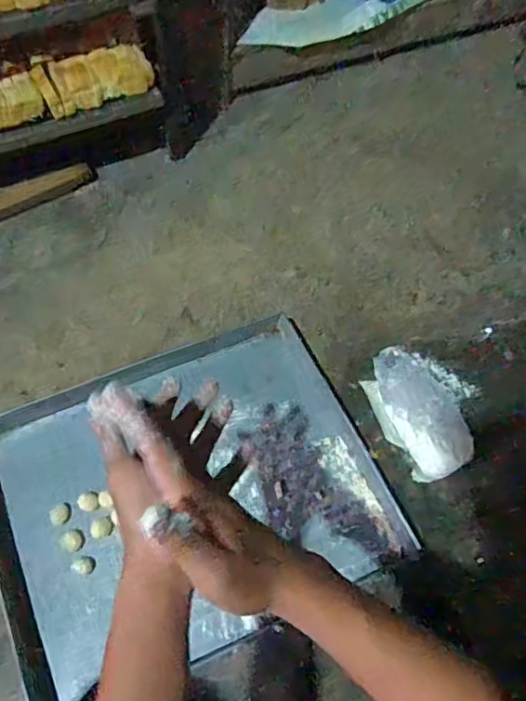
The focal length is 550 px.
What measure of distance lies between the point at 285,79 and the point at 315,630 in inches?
44.44

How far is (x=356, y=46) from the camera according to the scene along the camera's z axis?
125.3 cm

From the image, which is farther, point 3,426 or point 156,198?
point 156,198

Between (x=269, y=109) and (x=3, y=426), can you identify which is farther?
(x=269, y=109)

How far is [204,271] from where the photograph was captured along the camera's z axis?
0.959 meters

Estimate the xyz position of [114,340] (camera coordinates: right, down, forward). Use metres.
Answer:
(-0.247, -0.016, 0.907)

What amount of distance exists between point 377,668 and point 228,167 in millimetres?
956

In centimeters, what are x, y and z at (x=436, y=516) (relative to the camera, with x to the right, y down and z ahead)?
(24.7, 23.8, 80.3)

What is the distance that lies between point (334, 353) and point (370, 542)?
0.308 metres

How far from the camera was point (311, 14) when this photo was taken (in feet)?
3.956

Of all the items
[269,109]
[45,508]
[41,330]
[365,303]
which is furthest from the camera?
[269,109]

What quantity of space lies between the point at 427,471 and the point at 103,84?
2.640 ft

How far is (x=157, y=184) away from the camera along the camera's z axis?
1.087 meters

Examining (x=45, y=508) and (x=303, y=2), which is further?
(x=303, y=2)

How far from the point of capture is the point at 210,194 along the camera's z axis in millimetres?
1070

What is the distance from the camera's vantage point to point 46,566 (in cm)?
72.1

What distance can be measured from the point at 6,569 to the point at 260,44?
1.122 metres

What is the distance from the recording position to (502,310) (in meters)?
0.986

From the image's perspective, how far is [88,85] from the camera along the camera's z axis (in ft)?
3.050

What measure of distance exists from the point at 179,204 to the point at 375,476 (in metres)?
0.618

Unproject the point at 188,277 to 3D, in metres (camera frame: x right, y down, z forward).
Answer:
(-0.129, -0.124, 0.949)

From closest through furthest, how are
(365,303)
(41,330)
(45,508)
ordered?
(45,508) < (41,330) < (365,303)

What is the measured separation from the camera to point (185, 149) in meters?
1.138
